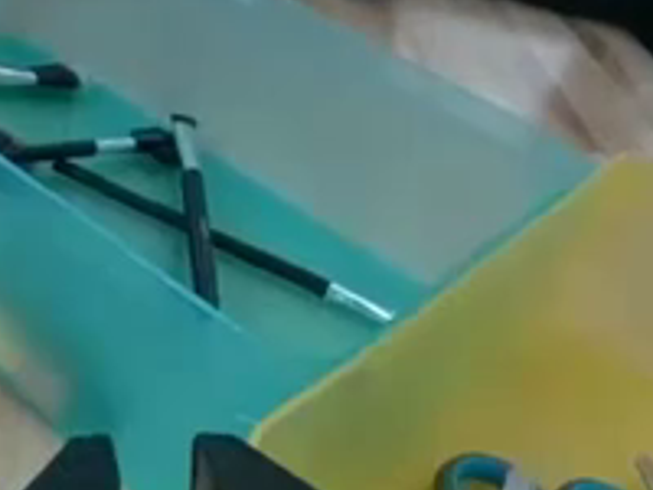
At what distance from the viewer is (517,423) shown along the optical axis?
356 mm

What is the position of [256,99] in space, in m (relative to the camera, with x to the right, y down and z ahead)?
(-0.028, -0.056, 0.415)

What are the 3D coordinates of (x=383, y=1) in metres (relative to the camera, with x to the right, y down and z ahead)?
(0.030, -0.147, 0.678)

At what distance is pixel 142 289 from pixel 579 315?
216 millimetres

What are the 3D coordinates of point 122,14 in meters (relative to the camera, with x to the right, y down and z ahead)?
(-0.083, -0.094, 0.429)

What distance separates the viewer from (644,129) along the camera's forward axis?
2.077 ft

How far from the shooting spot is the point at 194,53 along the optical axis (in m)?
0.422

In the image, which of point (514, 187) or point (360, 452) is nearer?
point (360, 452)

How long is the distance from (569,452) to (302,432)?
0.148 m

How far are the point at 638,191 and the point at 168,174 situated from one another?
0.522 ft

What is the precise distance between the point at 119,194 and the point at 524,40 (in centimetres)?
39.6

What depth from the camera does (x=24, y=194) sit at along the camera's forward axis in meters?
0.240

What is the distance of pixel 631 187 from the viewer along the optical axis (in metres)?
0.379

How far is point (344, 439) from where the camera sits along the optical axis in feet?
0.864

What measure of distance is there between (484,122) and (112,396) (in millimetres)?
180

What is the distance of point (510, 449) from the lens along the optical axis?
343 millimetres

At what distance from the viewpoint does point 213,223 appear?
386mm

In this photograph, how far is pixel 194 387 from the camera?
0.776 feet

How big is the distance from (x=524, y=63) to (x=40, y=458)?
471 mm
